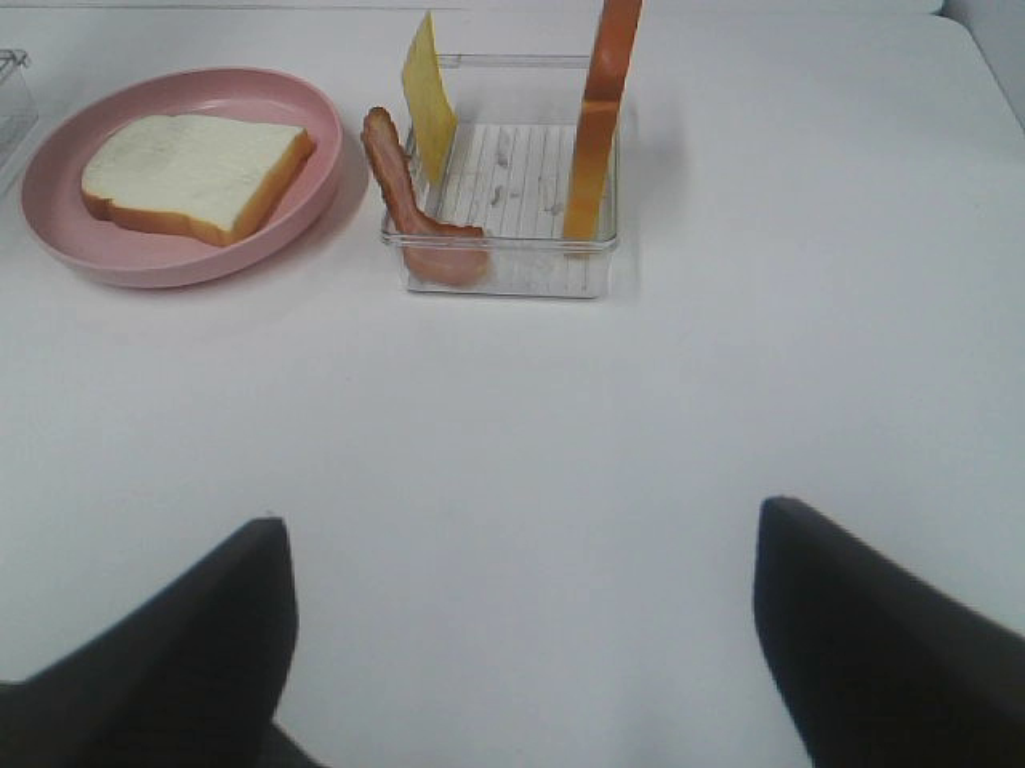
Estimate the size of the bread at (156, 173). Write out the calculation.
Actual size ≈ 12.9 cm
Edge pixels: (86, 165), (285, 189)
Size in the image = √((285 - 86)² + (189 - 165)²) = 200 px
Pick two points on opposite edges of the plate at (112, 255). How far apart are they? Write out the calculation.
Actual size ≈ 19.7 cm
Edge pixels: (26, 218), (341, 139)
Size in the image = √((341 - 26)² + (218 - 139)²) = 325 px
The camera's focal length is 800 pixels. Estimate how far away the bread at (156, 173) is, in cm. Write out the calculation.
Distance from the camera = focal length · actual size / size in the image = 800 · 12.9 / 200 = 51.6 cm
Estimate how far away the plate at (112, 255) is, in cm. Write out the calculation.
Distance from the camera = focal length · actual size / size in the image = 800 · 19.7 / 325 = 48.5 cm
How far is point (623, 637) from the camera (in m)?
0.345
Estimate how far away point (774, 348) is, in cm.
44.4
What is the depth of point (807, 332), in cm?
45.0
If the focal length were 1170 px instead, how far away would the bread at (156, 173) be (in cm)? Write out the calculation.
Distance from the camera = focal length · actual size / size in the image = 1170 · 12.9 / 200 = 75.5 cm
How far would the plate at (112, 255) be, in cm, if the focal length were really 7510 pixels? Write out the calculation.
Distance from the camera = focal length · actual size / size in the image = 7510 · 19.7 / 325 = 455.2 cm
